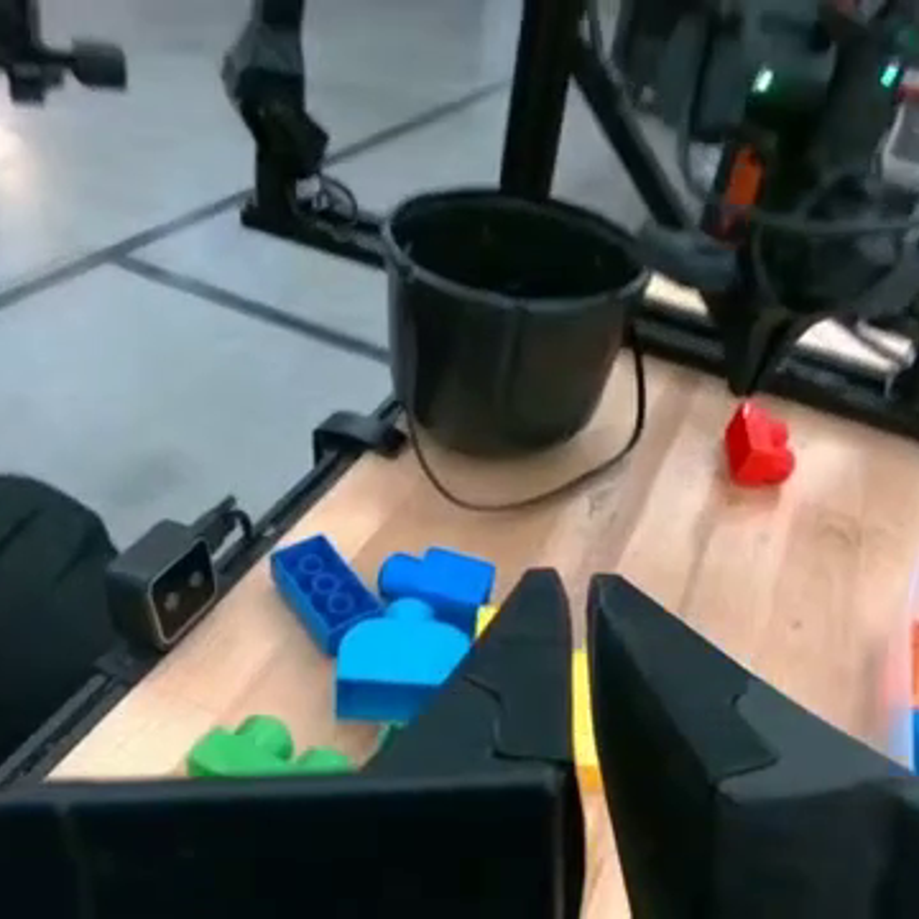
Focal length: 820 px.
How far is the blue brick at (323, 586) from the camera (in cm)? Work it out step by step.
Physical size ≈ 3.7 cm
Edge pixels: (293, 612), (348, 566)
Size in pixels = sqrt((348 - 293)^2 + (612 - 566)^2) = 72 px
Depth = focal length * physical size / size in pixels = 820 * 3.7 / 72 = 42.1 cm
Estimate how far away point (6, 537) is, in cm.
68.5
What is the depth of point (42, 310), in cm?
217.5
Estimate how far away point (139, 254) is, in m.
2.48
